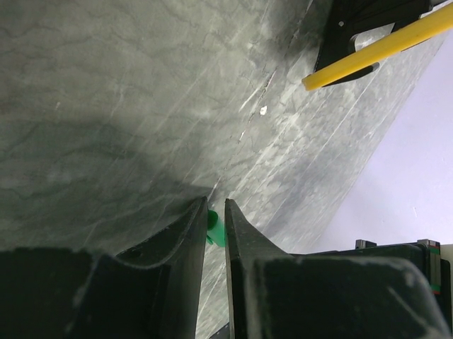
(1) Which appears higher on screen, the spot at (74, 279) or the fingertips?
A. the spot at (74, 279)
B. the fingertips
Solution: B
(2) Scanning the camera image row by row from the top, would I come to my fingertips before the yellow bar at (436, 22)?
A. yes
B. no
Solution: B
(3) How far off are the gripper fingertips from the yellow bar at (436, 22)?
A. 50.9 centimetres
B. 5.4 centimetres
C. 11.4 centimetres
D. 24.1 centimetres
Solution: C
